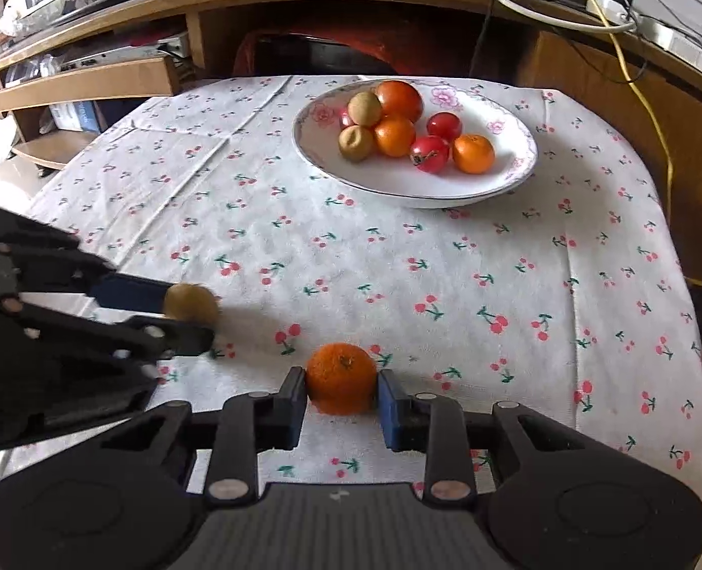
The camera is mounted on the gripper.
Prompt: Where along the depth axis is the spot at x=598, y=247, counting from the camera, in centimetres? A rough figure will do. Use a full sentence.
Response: The depth of the spot at x=598, y=247 is 23 centimetres.

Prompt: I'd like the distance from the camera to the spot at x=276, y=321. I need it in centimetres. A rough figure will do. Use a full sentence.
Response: Measured from the camera, the spot at x=276, y=321 is 20 centimetres away.

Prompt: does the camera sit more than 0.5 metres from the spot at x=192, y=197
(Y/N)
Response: N

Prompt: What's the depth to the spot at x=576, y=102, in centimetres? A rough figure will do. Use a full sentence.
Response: Looking through the camera, the spot at x=576, y=102 is about 31 centimetres away.

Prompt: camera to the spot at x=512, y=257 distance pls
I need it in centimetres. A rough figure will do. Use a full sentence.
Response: In camera coordinates, the spot at x=512, y=257 has a depth of 22 centimetres.

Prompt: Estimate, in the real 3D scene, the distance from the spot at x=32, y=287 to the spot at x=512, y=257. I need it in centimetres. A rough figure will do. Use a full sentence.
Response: The spot at x=32, y=287 and the spot at x=512, y=257 sit about 26 centimetres from each other.

